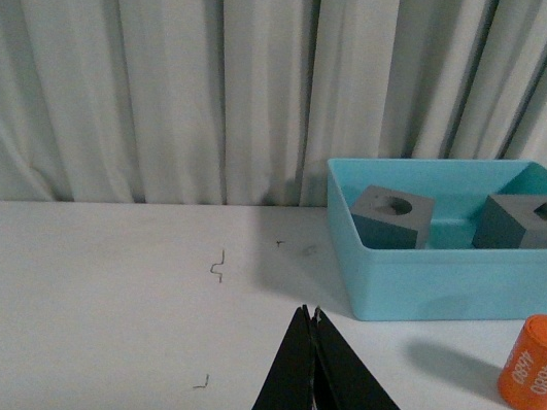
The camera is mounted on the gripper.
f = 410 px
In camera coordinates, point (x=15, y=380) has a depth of 14.8 inches.
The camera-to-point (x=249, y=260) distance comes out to 21.8 inches.
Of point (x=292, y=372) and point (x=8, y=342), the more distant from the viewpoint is point (x=8, y=342).
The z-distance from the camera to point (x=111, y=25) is 21.1 inches.
